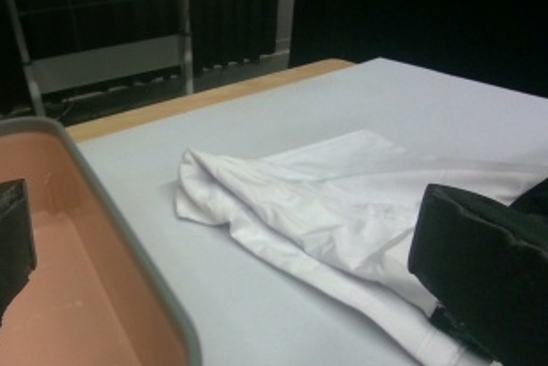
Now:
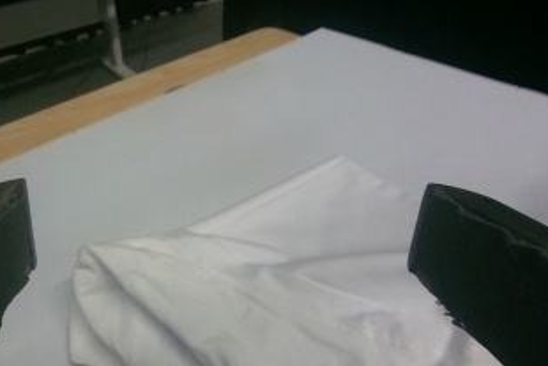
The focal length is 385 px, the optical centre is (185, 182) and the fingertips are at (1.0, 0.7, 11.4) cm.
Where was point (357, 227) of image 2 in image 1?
[374, 165]
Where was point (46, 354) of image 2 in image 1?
[161, 212]
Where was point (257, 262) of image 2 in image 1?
[298, 178]
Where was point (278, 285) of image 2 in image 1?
[313, 188]
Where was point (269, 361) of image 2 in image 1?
[304, 219]
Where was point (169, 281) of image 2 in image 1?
[240, 178]
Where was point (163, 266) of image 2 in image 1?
[238, 168]
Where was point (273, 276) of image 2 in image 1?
[309, 184]
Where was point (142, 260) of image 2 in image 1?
[225, 162]
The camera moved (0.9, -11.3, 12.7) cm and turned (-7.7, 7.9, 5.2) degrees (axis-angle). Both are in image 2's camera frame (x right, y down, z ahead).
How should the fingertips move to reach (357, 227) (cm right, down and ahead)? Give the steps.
Match in image 1: (374, 165)
Lens distortion: small
Corrected for the turn = (374, 165) rotated by (7.7, -7.9, -5.2) degrees = (310, 101)
Shift in y = 101 − 227 = -126 px
Pixels from centre = 101 − 182 = -81 px
Depth = (focal length × move down − pixels from centre × move ahead) / shift = (385 × (-11.3) − (-81) × 12.7) / (-126) = (-4350.5 − (-1028.7)) / (-126) = -3321.8 / (-126) = 26.4 cm
Right of the camera = (x − centre x) × depth / focal length = (357 − 185) × 26.4 / 385 = 11.8 cm
Down from the camera = (y − centre y) × depth / focal length = (227 − 182) × 26.4 / 385 = 3.1 cm
From the fingertips = (right, down, depth) − fingertips = (11.8, 3.1, 26.4) − (1.0, 0.7, 11.4) = (10.8, 2.4, 15.0) cm
If I closed now, would that point be between the fingertips? no
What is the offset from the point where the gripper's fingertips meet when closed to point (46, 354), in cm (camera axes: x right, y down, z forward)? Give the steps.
Match in image 1: (161, 212)
Lens distortion: small
Corrected for the turn = (161, 212) rotated by (7.7, -7.9, -5.2) degrees = (108, 165)
Shift in y = 165 − 354 = -189 px
Pixels from centre = 165 − 182 = -17 px
Depth = (focal length × move down − pixels from centre × move ahead) / shift = (385 × (-11.3) − (-17) × 12.7) / (-189) = (-4350.5 − (-215.9)) / (-189) = -4134.6 / (-189) = 21.9 cm
Right of the camera = (x − centre x) × depth / focal length = (46 − 185) × 21.9 / 385 = -7.9 cm
Down from the camera = (y − centre y) × depth / focal length = (354 − 182) × 21.9 / 385 = 9.8 cm
From the fingertips = (right, down, depth) − fingertips = (-7.9, 9.8, 21.9) − (1.0, 0.7, 11.4) = (-8.9, 9.1, 10.5) cm
If I closed now, would that point be between the fingertips? no
